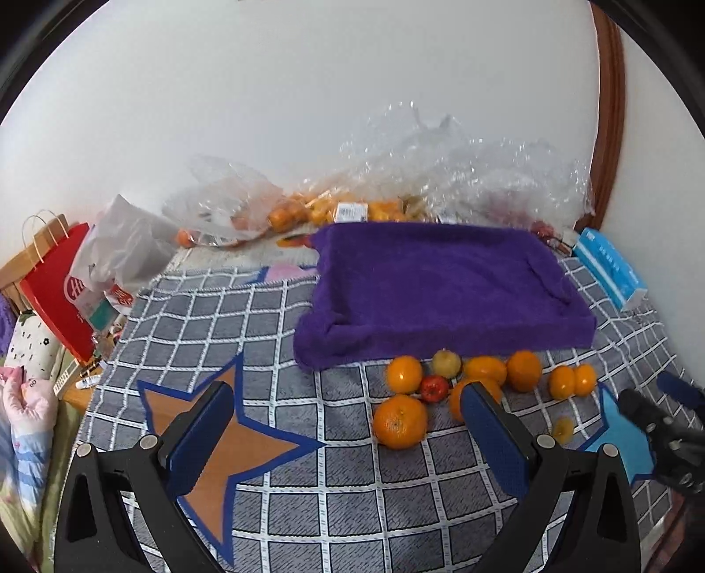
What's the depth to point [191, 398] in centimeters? 21.4 centimetres
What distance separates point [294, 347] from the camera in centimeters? 23.4 centimetres
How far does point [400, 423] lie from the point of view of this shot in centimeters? 17.8 centimetres
